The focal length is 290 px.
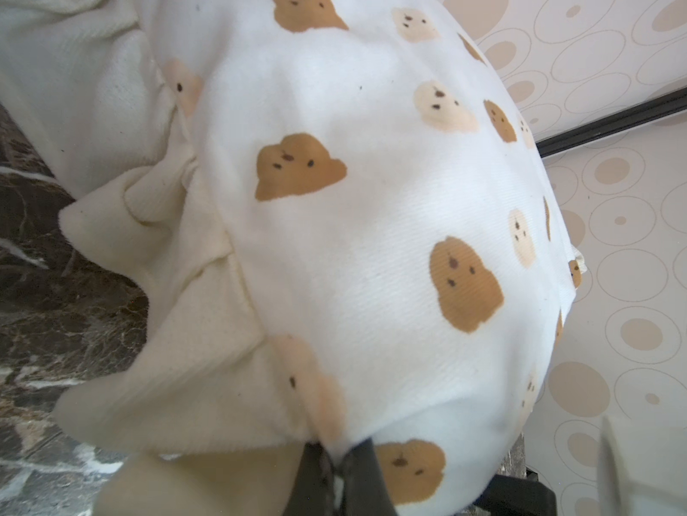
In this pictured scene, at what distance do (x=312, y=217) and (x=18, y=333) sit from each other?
0.181m

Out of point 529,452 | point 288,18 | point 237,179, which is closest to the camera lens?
point 237,179

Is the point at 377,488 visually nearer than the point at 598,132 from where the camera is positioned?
Yes

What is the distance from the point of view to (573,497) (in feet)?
2.000

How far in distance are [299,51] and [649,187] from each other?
2.754 feet

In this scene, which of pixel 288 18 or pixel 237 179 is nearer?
pixel 237 179

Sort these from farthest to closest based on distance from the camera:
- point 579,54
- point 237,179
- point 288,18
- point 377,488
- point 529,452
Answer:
point 529,452, point 579,54, point 288,18, point 237,179, point 377,488

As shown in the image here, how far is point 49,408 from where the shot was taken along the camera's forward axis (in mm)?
155

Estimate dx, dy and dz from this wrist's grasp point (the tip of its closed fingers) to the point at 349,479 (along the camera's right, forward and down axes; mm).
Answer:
(4, -28, -2)

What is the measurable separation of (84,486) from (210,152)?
0.640ft

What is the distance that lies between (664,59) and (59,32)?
34.66 inches

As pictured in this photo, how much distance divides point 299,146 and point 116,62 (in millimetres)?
105

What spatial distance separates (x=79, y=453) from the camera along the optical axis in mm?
161

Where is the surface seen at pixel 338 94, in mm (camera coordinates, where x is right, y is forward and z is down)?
(-2, 123, -65)

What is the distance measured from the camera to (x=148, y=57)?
5.12 inches

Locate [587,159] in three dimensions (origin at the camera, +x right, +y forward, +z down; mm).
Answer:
(596, 718, -225)

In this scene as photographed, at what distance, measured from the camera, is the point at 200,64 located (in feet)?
0.398

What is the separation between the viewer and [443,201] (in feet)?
0.370

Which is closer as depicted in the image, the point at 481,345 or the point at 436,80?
the point at 481,345

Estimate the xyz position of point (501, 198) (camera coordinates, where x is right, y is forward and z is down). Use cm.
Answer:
(7.6, 14.1, -2.7)

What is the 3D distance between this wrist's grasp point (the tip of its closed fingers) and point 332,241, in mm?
55

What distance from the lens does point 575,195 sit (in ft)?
2.365

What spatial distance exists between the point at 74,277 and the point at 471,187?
225 mm

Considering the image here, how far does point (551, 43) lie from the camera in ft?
1.718

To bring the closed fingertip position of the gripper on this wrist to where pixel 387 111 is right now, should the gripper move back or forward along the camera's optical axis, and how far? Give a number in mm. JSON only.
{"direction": "forward", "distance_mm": 32}

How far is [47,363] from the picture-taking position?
0.515 feet

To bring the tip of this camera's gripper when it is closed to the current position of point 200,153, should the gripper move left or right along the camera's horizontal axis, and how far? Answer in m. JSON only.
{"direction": "left", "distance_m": 0.054}
